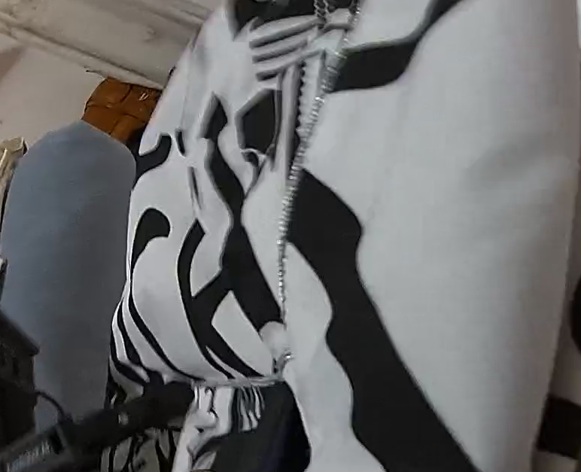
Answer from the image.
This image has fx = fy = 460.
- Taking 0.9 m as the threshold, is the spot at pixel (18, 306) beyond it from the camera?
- No.
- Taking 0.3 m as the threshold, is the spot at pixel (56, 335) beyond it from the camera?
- Yes.
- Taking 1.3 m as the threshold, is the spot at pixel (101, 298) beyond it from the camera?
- No.
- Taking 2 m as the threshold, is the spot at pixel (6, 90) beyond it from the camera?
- No.
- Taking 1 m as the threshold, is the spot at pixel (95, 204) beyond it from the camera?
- No.
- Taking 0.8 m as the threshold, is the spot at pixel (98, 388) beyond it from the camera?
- No.
